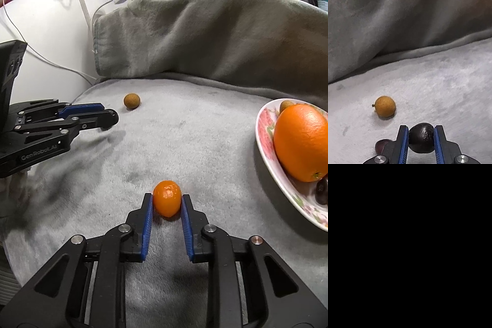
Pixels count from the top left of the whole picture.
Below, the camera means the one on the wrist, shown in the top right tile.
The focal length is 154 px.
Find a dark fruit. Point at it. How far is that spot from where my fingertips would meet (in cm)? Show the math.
Where the fingertips would meet: pixel (421, 130), depth ≈ 13.1 cm
Dark fruit: pixel (422, 137), depth ≈ 11.6 cm
Ahead = object depth - fingertip depth = 11.6 - 13.1 = -1.5 cm
Right of the fingertips ≈ 0.1 cm
Down from the fingertips ≈ 0.2 cm
Straight-line distance = sqrt(ahead^2 + right^2 + down^2) = sqrt((-1.5)^2 + 0.1^2 + 0.2^2) = 1.5 cm
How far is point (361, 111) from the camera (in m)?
0.200
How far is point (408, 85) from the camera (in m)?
0.224
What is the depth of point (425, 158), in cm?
14.8
